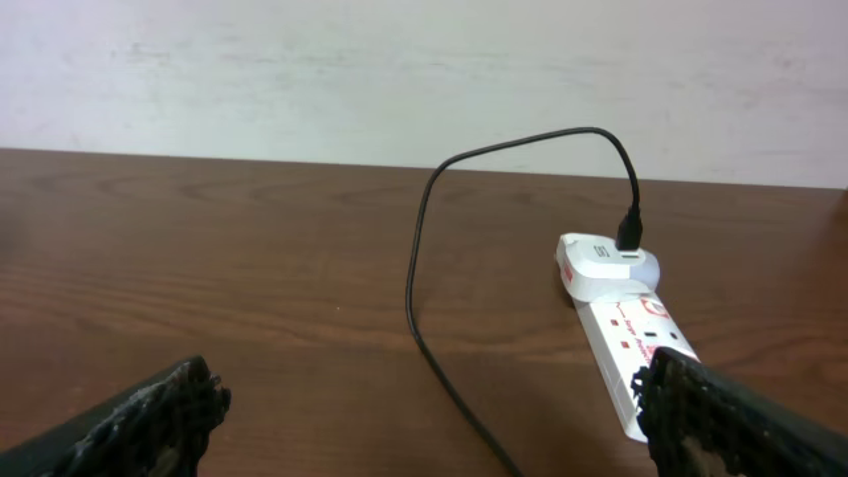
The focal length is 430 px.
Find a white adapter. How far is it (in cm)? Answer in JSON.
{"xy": [611, 277], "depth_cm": 32.4}
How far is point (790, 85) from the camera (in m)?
0.538
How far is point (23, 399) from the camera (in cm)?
27.3
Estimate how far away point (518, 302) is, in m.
0.368
